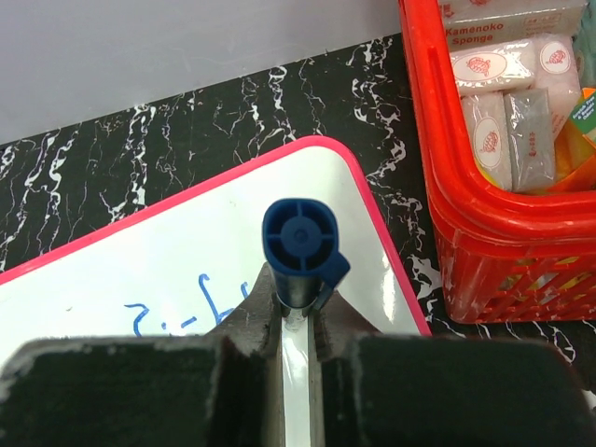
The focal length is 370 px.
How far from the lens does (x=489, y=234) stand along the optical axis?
0.336 ft

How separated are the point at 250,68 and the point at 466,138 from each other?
1.591 feet

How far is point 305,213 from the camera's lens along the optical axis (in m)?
0.068

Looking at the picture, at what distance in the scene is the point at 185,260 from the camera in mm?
212

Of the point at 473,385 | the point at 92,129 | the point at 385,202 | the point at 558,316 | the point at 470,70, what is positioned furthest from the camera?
the point at 92,129

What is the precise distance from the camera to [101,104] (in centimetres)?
56.1

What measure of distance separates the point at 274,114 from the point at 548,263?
0.399 metres

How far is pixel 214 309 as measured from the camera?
8.41 inches

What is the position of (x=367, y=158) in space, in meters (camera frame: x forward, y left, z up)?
(0.416, -0.079, 0.074)

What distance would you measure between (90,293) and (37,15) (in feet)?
1.362

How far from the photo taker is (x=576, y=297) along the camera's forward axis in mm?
215

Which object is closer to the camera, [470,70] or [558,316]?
[470,70]

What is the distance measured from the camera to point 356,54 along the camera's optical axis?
50.7 centimetres

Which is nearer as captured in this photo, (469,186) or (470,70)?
(469,186)

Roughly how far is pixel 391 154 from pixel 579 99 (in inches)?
6.99

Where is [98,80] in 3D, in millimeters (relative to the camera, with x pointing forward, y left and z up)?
(524, 286, 205)

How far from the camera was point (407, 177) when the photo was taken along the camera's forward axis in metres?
0.391

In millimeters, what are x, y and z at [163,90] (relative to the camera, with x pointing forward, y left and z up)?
(550, 202, 199)

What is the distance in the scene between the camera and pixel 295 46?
1.677ft

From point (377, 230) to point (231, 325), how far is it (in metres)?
0.137

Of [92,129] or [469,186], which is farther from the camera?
[92,129]

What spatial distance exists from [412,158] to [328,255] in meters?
0.364

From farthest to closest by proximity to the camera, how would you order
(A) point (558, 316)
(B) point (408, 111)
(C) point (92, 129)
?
(C) point (92, 129)
(B) point (408, 111)
(A) point (558, 316)
